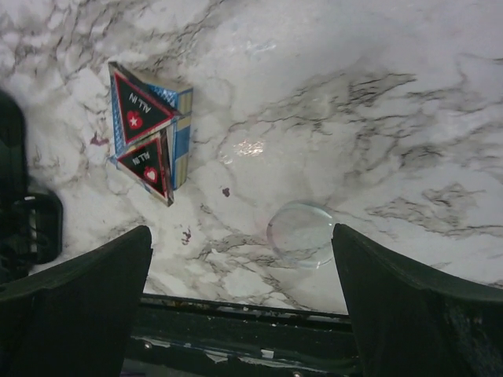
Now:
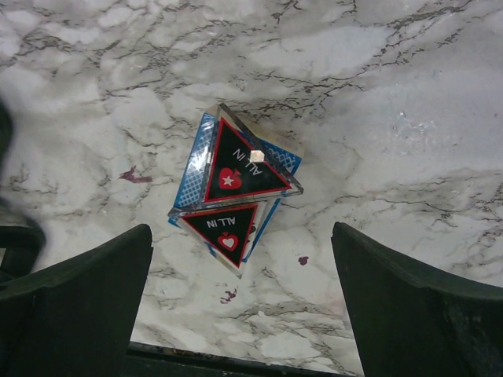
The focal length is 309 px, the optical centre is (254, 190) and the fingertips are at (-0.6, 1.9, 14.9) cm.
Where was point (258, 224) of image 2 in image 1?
[171, 157]
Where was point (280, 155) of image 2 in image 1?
[163, 93]
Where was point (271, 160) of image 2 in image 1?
[154, 97]
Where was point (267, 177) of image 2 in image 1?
[155, 112]
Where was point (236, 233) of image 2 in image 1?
[153, 166]
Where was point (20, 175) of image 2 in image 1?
[36, 155]
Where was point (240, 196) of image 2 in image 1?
[144, 132]
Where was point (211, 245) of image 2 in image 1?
[142, 180]
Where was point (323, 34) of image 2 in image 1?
out of view
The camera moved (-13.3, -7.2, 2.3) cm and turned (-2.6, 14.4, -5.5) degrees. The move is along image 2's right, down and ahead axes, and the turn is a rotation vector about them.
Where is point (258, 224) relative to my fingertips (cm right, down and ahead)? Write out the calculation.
Match in image 1: (171, 157)
Lens distortion: small
Without the rotation = (171, 157) rotated by (2.6, -14.4, 5.5) degrees = (84, 126)
Shift in x = 84 − 258 = -174 px
Pixels from centre = 84 − 254 = -170 px
Depth = (focal length × move right − pixels from centre × move ahead) ÷ shift = (309 × (-13.3) − (-170) × 2.3) ÷ (-174) = (-4109.7 − (-391)) ÷ (-174) = -3718.7 ÷ (-174) = 21.4 cm
Right of the camera = (x − centre x) × depth ÷ focal length = (258 − 254) × 21.4 ÷ 309 = 0.3 cm
Down from the camera = (y − centre y) × depth ÷ focal length = (224 − 190) × 21.4 ÷ 309 = 2.4 cm
From the fingertips = (right, down, depth) − fingertips = (0.3, 2.4, 21.4) − (-0.6, 1.9, 14.9) = (0.9, 0.5, 6.5) cm
Would closing now pinch that exact spot? no
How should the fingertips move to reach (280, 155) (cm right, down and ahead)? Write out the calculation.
Match in image 1: (163, 93)
Lens distortion: small
Without the rotation = (163, 93) rotated by (2.6, -14.4, 5.5) degrees = (80, 52)
Shift in x = 80 − 280 = -200 px
Pixels from centre = 80 − 254 = -174 px
Depth = (focal length × move right − pixels from centre × move ahead) ÷ shift = (309 × (-13.3) − (-174) × 2.3) ÷ (-200) = (-4109.7 − (-400.2)) ÷ (-200) = -3709.5 ÷ (-200) = 18.5 cm
Right of the camera = (x − centre x) × depth ÷ focal length = (280 − 254) × 18.5 ÷ 309 = 1.6 cm
Down from the camera = (y − centre y) × depth ÷ focal length = (155 − 190) × 18.5 ÷ 309 = -2.1 cm
From the fingertips = (right, down, depth) − fingertips = (1.6, -2.1, 18.5) − (-0.6, 1.9, 14.9) = (2.2, -4.0, 3.6) cm
Would closing now pinch that exact spot? no
